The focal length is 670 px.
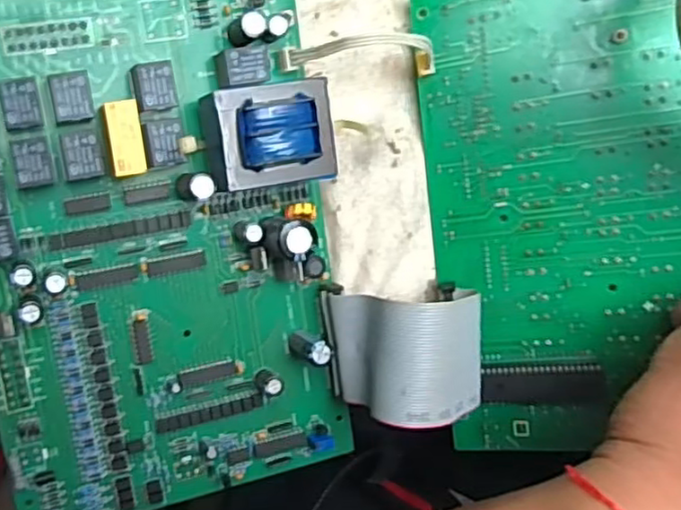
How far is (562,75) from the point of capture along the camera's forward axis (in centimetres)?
30.6

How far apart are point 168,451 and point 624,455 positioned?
0.18 metres

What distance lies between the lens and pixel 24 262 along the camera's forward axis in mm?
260

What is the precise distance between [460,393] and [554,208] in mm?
92

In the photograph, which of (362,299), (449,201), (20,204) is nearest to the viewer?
(20,204)

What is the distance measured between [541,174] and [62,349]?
222 mm

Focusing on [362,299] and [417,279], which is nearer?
[362,299]

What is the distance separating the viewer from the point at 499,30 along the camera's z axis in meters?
0.31

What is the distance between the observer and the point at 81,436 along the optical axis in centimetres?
27.7

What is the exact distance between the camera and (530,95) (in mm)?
309

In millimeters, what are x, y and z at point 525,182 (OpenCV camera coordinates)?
(78, -32, 317)

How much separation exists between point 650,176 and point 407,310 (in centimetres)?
11.9

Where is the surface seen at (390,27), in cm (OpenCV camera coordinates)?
(2.1, -10.5, 32.1)

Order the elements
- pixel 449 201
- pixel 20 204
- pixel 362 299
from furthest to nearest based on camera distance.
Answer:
1. pixel 449 201
2. pixel 362 299
3. pixel 20 204

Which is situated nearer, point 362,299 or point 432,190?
point 362,299

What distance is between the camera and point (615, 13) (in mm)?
299

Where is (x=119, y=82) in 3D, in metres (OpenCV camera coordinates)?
(-0.094, -0.073, 0.272)

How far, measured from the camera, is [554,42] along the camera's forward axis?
30.3 cm

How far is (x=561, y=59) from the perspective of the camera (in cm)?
30.5

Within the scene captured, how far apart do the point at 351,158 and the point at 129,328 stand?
12.6 centimetres

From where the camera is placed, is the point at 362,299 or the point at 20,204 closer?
the point at 20,204

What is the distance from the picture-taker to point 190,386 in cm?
29.8

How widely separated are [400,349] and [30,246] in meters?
0.16
